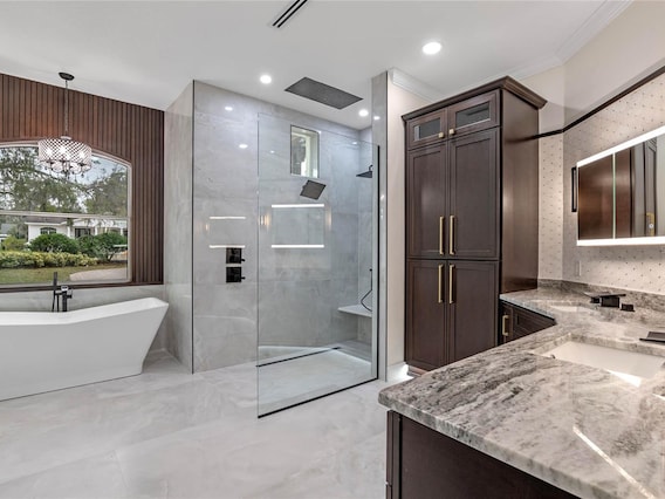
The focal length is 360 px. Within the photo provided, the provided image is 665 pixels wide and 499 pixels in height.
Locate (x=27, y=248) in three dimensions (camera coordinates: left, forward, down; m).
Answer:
(3.12, 3.68, -0.01)

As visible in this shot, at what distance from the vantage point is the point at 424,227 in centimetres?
342

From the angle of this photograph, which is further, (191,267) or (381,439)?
(191,267)

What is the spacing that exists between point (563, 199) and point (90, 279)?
479cm

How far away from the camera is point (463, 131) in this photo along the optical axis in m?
3.10

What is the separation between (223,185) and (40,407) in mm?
2474

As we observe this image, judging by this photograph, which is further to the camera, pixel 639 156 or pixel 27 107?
pixel 27 107

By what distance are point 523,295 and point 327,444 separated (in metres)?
1.78

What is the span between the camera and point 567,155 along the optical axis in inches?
120

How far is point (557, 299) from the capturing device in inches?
101

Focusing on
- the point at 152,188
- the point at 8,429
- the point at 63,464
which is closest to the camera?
the point at 63,464

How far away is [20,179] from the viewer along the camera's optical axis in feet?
12.0

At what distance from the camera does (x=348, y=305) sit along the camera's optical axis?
3.85 meters

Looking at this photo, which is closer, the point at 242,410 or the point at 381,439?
the point at 381,439

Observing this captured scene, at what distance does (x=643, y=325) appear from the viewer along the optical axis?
176 cm

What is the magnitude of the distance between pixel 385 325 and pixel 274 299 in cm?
113

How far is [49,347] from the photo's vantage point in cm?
307

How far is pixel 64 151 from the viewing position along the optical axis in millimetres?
3444

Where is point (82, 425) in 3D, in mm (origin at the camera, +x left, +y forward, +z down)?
(1800, 2593, 1268)

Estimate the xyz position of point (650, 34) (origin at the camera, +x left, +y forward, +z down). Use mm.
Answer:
(-1909, 2211, -1291)

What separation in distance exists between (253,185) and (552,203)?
2956mm

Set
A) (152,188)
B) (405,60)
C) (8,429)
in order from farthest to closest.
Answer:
(152,188) → (405,60) → (8,429)

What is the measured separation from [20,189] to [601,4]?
5208 mm
